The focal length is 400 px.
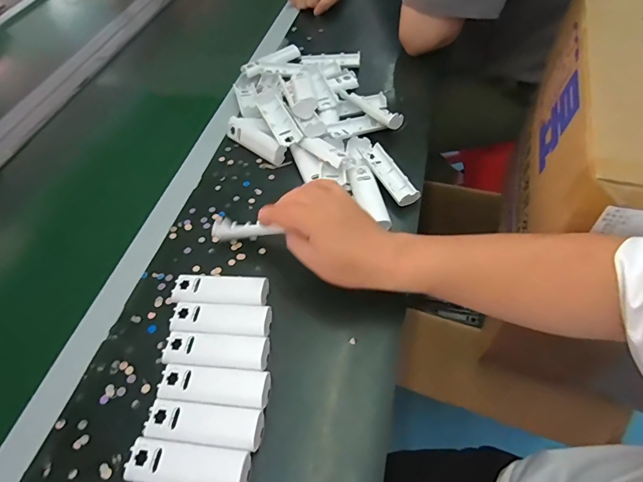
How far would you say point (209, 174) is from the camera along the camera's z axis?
1.840 feet

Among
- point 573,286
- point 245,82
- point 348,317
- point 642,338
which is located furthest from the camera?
point 245,82

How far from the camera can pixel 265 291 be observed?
0.427 m

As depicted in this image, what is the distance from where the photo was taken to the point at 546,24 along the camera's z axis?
74.4 centimetres

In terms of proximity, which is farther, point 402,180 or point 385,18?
point 385,18

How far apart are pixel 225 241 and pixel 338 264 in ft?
0.558

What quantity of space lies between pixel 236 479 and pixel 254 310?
0.496 feet

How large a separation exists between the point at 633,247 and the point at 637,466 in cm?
23.2

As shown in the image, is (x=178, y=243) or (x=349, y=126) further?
(x=349, y=126)

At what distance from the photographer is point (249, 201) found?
523mm

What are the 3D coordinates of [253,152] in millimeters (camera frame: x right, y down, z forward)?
(-101, -130, 579)

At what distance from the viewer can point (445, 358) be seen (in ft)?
2.398

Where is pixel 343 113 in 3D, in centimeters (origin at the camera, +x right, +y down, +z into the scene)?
(3.3, -19.9, 62.2)

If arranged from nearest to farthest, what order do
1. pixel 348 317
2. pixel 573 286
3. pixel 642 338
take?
1. pixel 642 338
2. pixel 573 286
3. pixel 348 317

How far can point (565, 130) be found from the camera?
18.95 inches

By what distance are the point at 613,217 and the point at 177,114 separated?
698mm

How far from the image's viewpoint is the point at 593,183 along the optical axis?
36.8 centimetres

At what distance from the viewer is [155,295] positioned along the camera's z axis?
441mm

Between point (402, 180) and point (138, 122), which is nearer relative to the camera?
point (402, 180)

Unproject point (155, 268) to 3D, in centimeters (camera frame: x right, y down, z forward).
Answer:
(-19.8, 3.3, 46.6)

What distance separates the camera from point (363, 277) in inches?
14.84

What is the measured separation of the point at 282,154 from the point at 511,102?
2.030 feet

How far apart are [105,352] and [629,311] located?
47.8 centimetres
